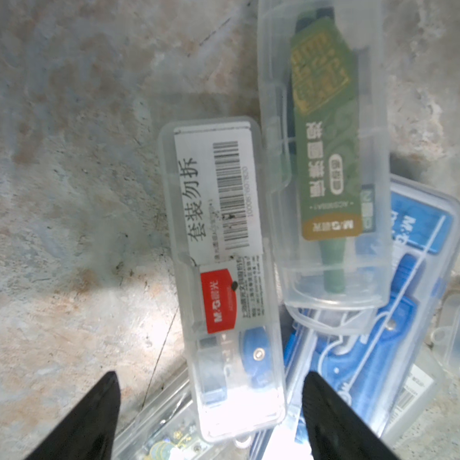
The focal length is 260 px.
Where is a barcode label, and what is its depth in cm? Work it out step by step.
Location: (214, 149)
Edges: (181, 196), (257, 189)
Span in pixels = √((257 − 181)² + (196 − 189)²) = 76 px
Actual span ≈ 3.1 cm
Depth = focal length × actual span ÷ span in pixels = 260 × 3.1 ÷ 76 = 10.6 cm
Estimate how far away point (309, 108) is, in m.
0.10
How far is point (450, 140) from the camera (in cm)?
13.1
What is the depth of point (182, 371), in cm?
14.2
